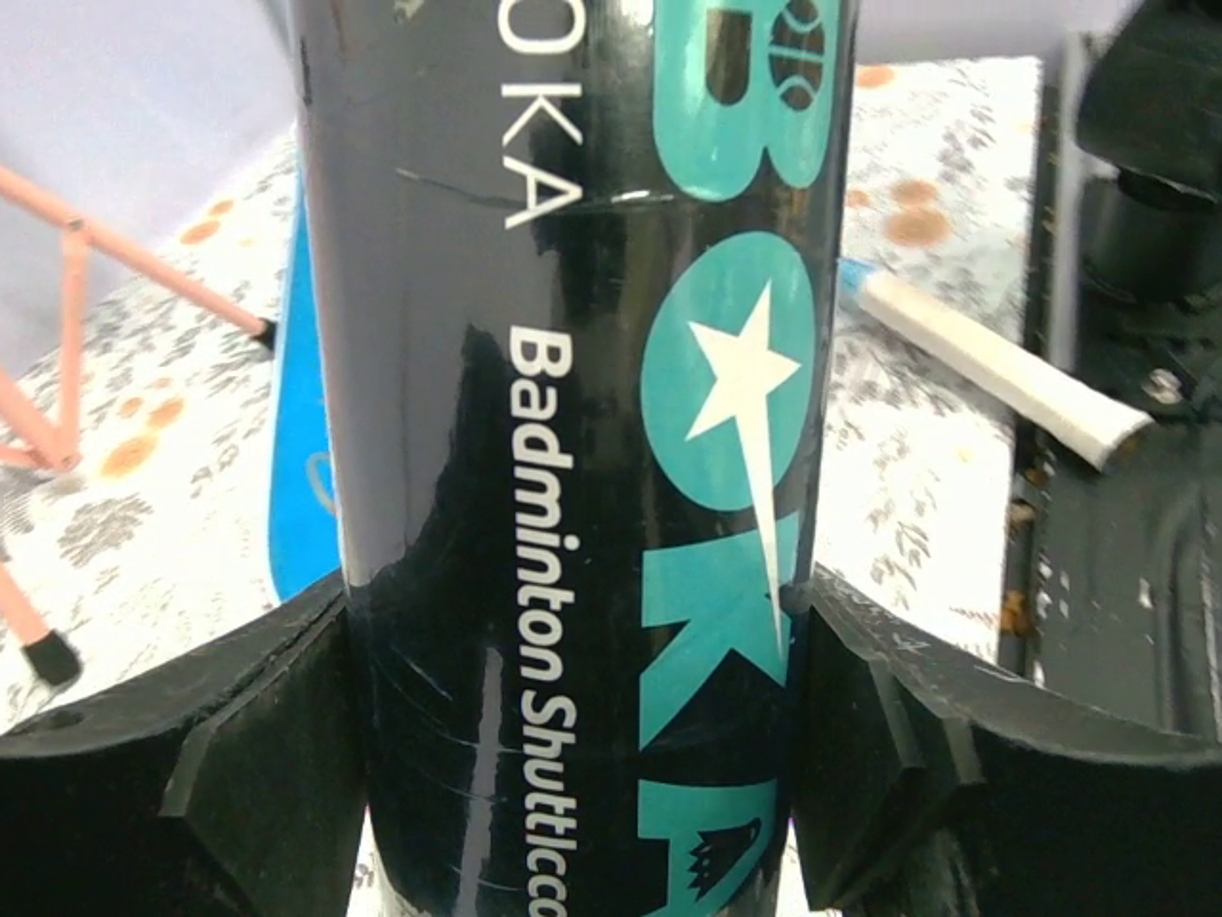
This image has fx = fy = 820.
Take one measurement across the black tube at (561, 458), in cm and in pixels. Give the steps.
Actual span ≈ 5.6 cm
Edge pixels: (335, 458), (818, 458)
Span in pixels = 818 - 335 = 483 px
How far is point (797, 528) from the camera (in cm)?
9.6
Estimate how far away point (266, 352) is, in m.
0.58
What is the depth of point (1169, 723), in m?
0.29
